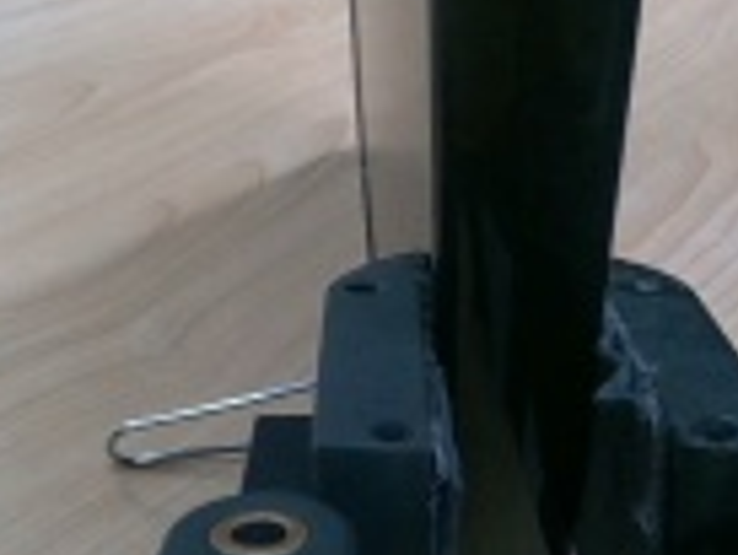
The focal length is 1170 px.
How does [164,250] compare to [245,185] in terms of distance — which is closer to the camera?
[164,250]

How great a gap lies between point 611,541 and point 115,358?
9.89 inches

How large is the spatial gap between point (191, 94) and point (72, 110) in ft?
0.148

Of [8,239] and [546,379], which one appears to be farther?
[8,239]

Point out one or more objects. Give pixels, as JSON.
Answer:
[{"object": "small bent wire clip", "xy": [196, 428]}]

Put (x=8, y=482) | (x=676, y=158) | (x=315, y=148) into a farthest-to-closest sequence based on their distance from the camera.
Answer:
1. (x=676, y=158)
2. (x=315, y=148)
3. (x=8, y=482)

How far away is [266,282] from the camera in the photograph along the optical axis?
14.23 inches

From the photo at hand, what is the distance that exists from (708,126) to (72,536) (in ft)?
1.153

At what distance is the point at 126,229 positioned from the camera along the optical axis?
1.192 feet

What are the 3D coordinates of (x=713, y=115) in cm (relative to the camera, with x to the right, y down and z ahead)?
(15.4, -7.2, 52.5)

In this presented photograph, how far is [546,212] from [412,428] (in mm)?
18

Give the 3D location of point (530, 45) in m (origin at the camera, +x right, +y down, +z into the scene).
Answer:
(0.010, -0.014, 0.072)

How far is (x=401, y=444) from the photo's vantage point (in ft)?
0.262

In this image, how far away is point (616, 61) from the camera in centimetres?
7.3

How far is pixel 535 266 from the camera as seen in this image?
8.0cm

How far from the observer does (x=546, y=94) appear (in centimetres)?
7.3

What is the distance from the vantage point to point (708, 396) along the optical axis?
83 millimetres

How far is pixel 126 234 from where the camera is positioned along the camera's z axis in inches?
14.19
